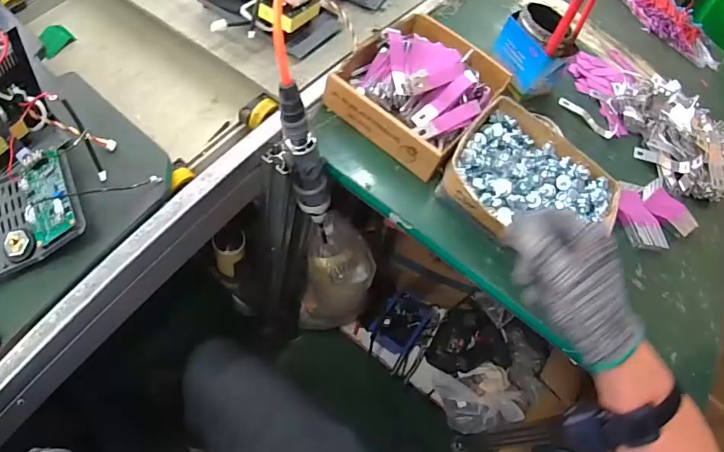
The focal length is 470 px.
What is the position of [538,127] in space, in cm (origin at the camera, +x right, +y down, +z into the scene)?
(23.7, -12.9, 58.7)

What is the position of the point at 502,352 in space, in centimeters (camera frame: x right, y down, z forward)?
(34.8, 31.0, 109.2)

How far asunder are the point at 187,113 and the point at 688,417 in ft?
2.27

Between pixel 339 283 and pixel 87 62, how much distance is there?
0.61 m

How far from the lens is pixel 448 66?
0.57 m

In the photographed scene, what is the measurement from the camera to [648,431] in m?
0.32

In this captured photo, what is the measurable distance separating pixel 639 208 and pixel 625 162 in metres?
0.11

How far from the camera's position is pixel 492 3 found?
0.79 metres

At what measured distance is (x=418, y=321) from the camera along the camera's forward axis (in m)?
1.12

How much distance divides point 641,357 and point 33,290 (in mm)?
570

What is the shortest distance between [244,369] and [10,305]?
0.30 meters

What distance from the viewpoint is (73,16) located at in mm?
688

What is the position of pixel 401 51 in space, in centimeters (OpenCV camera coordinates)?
(5.3, -22.2, 57.1)

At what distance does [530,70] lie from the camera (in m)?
0.63

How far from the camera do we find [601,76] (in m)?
0.75

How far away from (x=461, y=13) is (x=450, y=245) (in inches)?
17.67

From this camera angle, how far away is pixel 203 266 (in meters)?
1.32

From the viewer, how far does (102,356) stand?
1.04m
